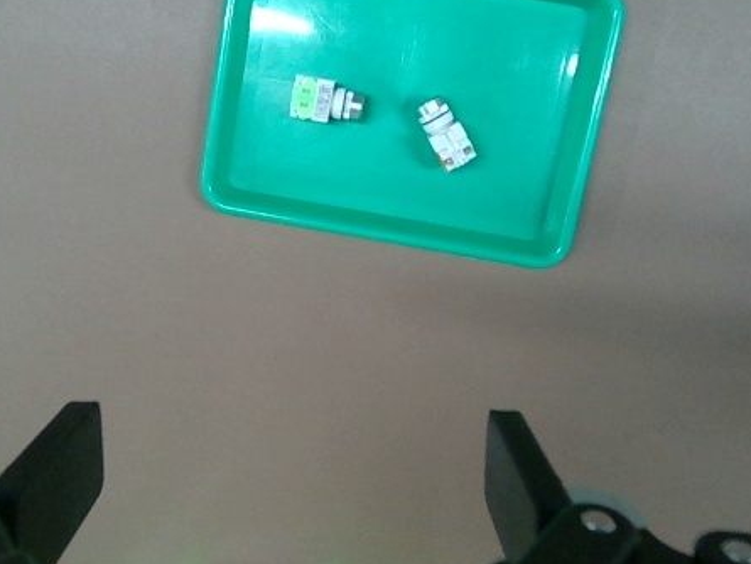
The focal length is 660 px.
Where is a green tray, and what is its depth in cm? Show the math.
Pixel: (404, 24)
Edge pixels: (219, 65), (596, 128)
Apparent span = sqrt((596 - 219)^2 + (128 - 65)^2) = 382 px
Actual span ≈ 33.5 cm
Distance from the camera = focal length * actual span / apparent span = 660 * 33.5 / 382 = 57.9 cm
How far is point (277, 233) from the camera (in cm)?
62.1
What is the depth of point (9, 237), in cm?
63.5
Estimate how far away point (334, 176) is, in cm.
61.0
